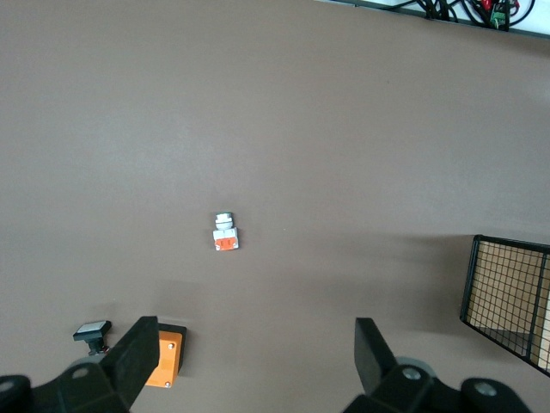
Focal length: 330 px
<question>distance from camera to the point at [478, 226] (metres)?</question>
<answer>approx. 0.589 m</answer>
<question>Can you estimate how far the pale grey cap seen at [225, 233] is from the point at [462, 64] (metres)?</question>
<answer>approx. 0.505 m</answer>
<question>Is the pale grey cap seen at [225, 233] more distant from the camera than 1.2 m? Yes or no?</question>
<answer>no</answer>
